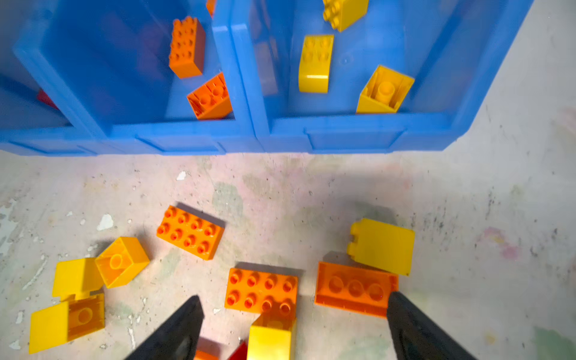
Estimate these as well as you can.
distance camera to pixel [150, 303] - 0.205 metres
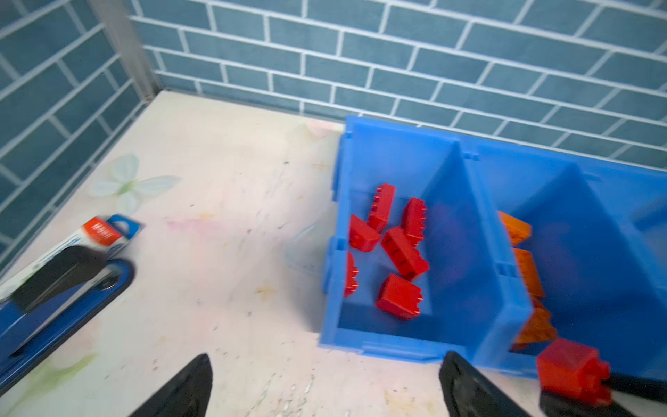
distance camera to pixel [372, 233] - 0.307 metres
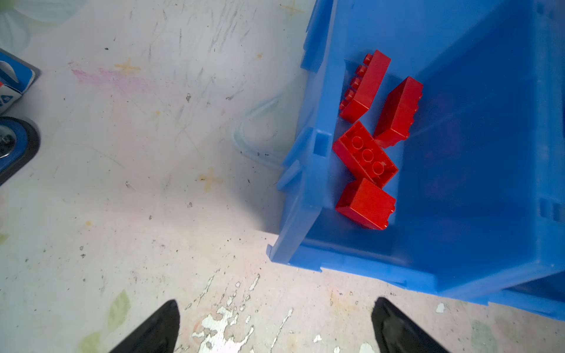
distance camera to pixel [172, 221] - 0.190 metres
